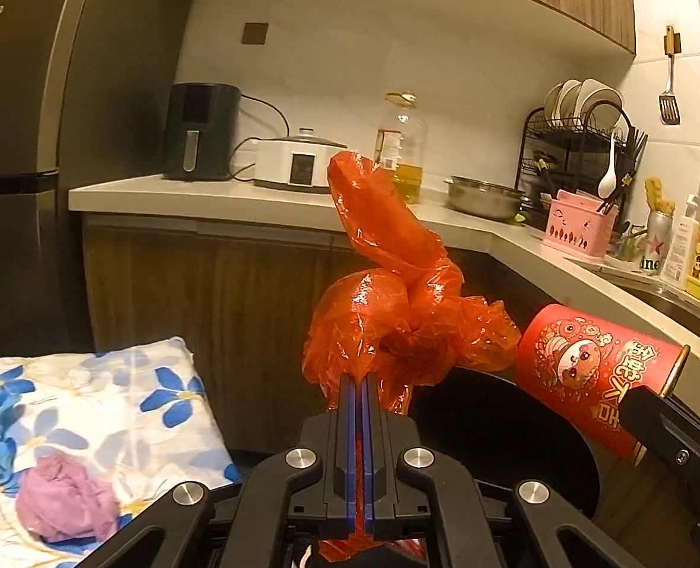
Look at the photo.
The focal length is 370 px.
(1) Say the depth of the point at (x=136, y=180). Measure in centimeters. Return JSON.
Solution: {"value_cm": 87.9}
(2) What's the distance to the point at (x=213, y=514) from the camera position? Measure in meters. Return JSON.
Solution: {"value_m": 0.062}
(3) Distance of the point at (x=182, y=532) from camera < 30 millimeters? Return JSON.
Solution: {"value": false}
